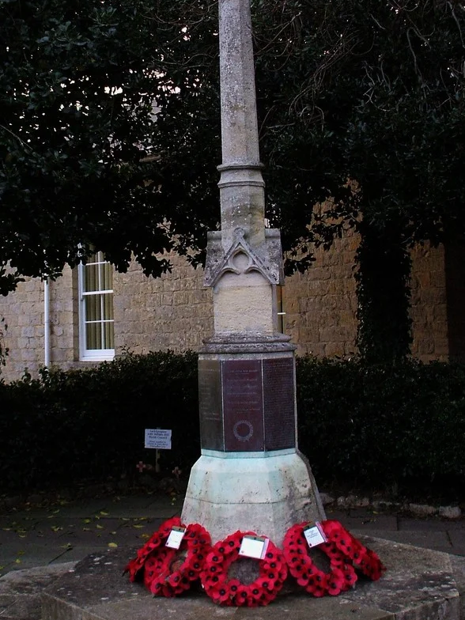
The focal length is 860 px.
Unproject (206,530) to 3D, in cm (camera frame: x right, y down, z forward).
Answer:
(-16, 131, 525)

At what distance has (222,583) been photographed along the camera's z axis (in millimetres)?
4946

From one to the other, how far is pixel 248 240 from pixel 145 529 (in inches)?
166

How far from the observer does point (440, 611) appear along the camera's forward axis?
16.1 feet

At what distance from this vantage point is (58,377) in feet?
35.6

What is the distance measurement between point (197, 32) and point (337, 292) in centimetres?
529

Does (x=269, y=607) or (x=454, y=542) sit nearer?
(x=269, y=607)

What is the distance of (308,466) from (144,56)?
15.5 ft

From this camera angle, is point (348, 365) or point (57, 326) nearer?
point (348, 365)

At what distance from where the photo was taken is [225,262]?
529 cm

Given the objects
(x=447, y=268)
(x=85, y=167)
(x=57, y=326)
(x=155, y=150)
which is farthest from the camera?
(x=57, y=326)

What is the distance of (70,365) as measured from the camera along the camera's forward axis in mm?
16440

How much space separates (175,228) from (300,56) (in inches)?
103

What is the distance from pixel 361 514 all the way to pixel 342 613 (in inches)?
167

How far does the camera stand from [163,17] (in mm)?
8828

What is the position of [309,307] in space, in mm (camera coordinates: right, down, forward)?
(1183, -46, 13250)

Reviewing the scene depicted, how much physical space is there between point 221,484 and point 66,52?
4.36 metres

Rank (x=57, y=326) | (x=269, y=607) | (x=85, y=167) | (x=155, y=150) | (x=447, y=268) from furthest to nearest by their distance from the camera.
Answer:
(x=57, y=326) → (x=447, y=268) → (x=155, y=150) → (x=85, y=167) → (x=269, y=607)

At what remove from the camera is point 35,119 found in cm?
802

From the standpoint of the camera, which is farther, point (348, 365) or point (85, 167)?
point (348, 365)

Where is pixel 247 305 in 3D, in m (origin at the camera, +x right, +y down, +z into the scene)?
(0.09, -0.03, 5.31)

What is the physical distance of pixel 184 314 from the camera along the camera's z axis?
49.0 feet

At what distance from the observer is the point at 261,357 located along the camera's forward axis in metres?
5.24
